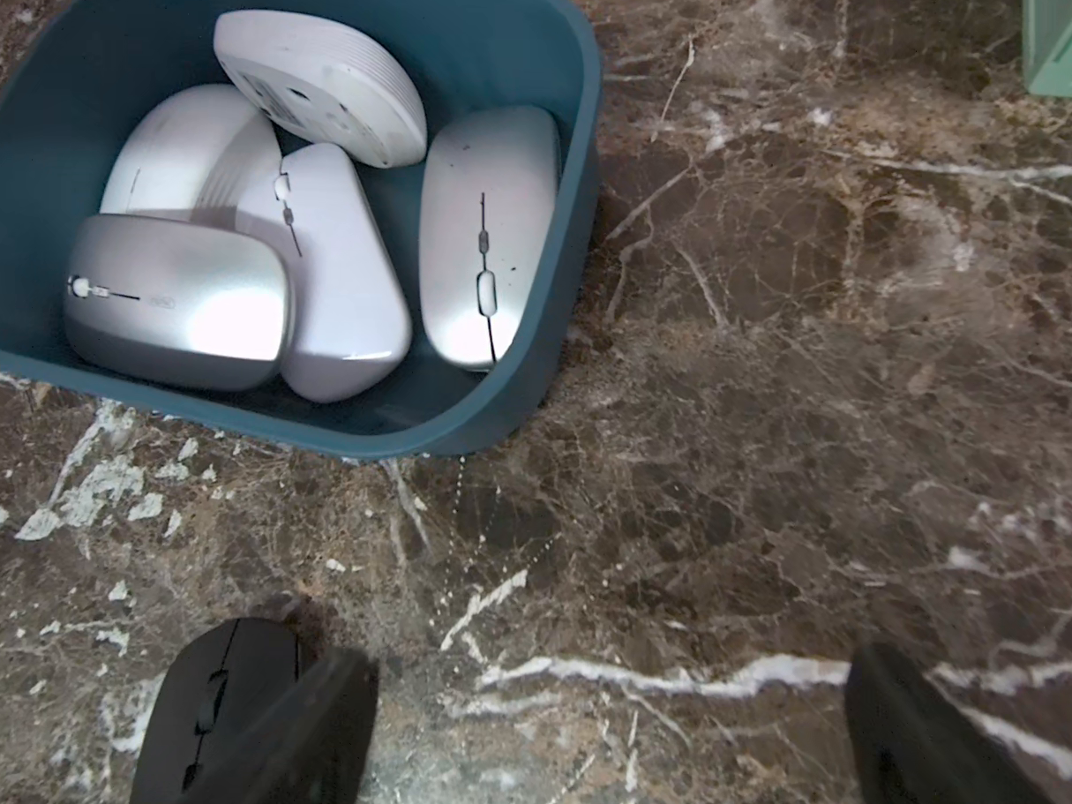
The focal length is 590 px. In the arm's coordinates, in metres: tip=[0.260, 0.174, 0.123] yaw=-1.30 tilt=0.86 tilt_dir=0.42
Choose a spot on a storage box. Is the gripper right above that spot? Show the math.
Storage box: at (487, 36)
Spot straight below the gripper: (663, 643)
Gap right in the image ≈ -0.058 m
Gap up in the image ≈ 0.203 m
Image right, in the arm's axes = (cos(yaw), sin(yaw)) = (cos(-1.30), sin(-1.30)) = (0.267, -0.964)
Image up, in the arm's axes = (-sin(yaw), cos(yaw)) = (0.964, 0.267)
Move = gap right * image right + gap up * image up = -0.058 * (0.267, -0.964) + 0.203 * (0.964, 0.267) = (0.180, 0.110) m
Goal = tip + move = (0.260, 0.174) + (0.180, 0.110) = (0.440, 0.284) m
Distance to move = sqrt(0.180^2 + 0.110^2) = 0.211 m
Lined up (within 0.02 m)? 0.211 >= 0.02, so no
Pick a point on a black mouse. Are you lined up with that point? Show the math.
Black mouse: at (246, 661)
Spot straight below the gripper: (663, 643)
Gap right in the image ≈ -0.139 m
Gap up in the image ≈ -0.007 m
Image right, in the arm's axes = (cos(yaw), sin(yaw)) = (cos(-1.30), sin(-1.30)) = (0.267, -0.964)
Image up, in the arm's axes = (-sin(yaw), cos(yaw)) = (0.964, 0.267)
Move = gap right * image right + gap up * image up = -0.139 * (0.267, -0.964) + (-0.007) * (0.964, 0.267) = (-0.044, 0.132) m
Goal = tip + move = (0.260, 0.174) + (-0.044, 0.132) = (0.216, 0.306) m
Distance to move = sqrt((-0.044)^2 + 0.132^2) = 0.139 m
Lined up (within 0.02 m)? 0.139 >= 0.02, so no
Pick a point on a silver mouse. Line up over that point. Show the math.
Silver mouse: at (176, 296)
Spot straight below the gripper: (663, 643)
Gap right in the image ≈ -0.170 m
Gap up in the image ≈ 0.106 m
Image right, in the arm's axes = (cos(yaw), sin(yaw)) = (cos(-1.30), sin(-1.30)) = (0.267, -0.964)
Image up, in the arm's axes = (-sin(yaw), cos(yaw)) = (0.964, 0.267)
Move = gap right * image right + gap up * image up = -0.170 * (0.267, -0.964) + 0.106 * (0.964, 0.267) = (0.057, 0.192) m
Goal = tip + move = (0.260, 0.174) + (0.057, 0.192) = (0.317, 0.366) m
Distance to move = sqrt(0.057^2 + 0.192^2) = 0.200 m
Lined up to begin with (within 0.02 m)? 0.200 >= 0.02, so no
